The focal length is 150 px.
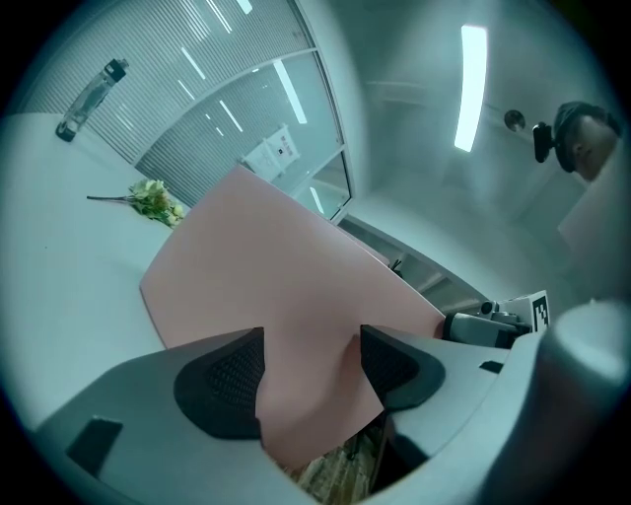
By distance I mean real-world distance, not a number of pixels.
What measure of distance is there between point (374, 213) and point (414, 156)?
119.6cm

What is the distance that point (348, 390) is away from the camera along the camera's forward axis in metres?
0.08

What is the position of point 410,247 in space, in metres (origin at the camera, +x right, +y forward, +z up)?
(1.393, 1.923, 0.115)

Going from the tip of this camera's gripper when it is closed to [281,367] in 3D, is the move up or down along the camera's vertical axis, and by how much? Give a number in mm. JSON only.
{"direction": "down", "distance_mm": 20}

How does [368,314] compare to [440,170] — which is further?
[440,170]

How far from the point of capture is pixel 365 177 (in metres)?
2.25

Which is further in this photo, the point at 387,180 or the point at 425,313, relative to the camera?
the point at 387,180

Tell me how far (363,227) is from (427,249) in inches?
42.48

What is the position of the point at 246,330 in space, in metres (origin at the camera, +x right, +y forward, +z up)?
(-0.039, 0.076, -0.044)

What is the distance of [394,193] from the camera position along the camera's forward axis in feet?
7.70

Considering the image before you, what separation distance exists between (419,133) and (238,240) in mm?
2771

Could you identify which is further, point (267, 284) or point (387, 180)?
point (387, 180)

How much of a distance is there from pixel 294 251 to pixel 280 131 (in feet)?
4.66

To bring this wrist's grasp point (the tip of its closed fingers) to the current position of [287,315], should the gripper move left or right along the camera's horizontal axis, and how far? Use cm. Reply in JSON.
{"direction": "left", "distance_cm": 2.6}

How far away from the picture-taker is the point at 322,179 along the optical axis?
1.95m

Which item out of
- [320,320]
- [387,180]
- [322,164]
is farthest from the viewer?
[387,180]

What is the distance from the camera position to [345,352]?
90mm

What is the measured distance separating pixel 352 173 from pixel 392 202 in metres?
0.90

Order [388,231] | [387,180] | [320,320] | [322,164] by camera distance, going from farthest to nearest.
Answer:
[387,180] → [388,231] → [322,164] → [320,320]

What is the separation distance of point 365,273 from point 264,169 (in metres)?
1.37

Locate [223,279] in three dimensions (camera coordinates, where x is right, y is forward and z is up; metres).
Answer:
(-0.067, 0.100, -0.018)

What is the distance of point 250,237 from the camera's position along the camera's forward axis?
110mm

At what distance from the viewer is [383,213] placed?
228.7 cm

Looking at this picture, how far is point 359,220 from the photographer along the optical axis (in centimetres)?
241.8

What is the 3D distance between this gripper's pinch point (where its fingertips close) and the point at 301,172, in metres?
1.62

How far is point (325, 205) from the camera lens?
2.31 m

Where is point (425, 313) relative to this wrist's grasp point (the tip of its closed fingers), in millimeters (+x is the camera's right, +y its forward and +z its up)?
(93, 1, 1)
